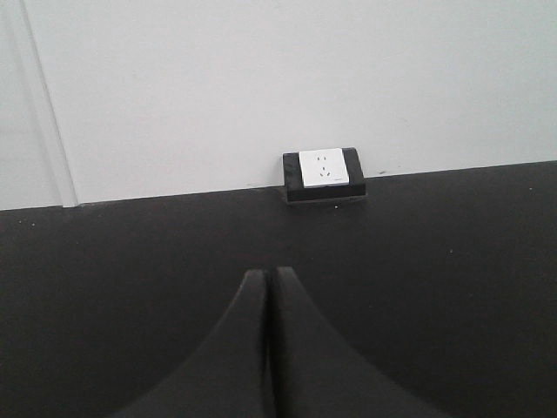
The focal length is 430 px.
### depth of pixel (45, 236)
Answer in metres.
Estimated at 0.736 m.

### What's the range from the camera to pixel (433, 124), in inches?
It's roughly 33.0 in from the lens.

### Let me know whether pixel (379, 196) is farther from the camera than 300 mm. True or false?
True.

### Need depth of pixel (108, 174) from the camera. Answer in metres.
0.848 m from the camera.

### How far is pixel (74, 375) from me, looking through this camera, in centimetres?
43.0 cm.

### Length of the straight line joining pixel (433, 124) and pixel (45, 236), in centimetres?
Straight line: 74.1 cm.

